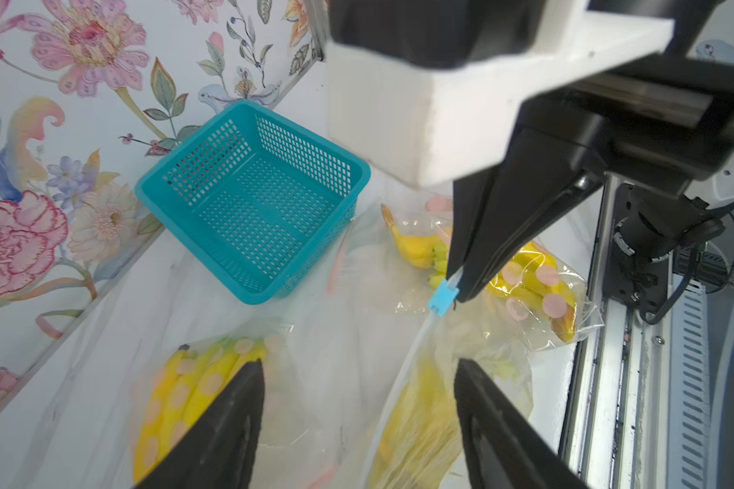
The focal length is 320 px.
Along the tool's pointing axis, how far past the tip is the small blue plastic slider in cm? Digits only. -> 4.2
Lateral offset, tool tip to the small blue plastic slider in cm? Digits only. Use signs: + is right. -> 3.6
